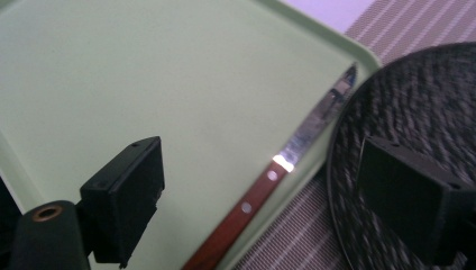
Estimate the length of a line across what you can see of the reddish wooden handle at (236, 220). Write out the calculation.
Physical span ≈ 1.3 cm
Endpoints: (228, 214), (244, 227)
Span in pixels = √((244 − 228)² + (227 − 214)²) = 21 px
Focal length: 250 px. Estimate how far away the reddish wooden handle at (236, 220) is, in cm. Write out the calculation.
Distance from the camera = focal length × physical span ÷ span in pixels = 250 × 1.3 ÷ 21 = 15.5 cm
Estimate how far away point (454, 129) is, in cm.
15.8
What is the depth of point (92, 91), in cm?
22.4
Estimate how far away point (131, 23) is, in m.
0.250
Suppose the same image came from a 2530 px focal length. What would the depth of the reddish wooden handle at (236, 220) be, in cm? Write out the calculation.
Distance from the camera = focal length × physical span ÷ span in pixels = 2530 × 1.3 ÷ 21 = 156.6 cm
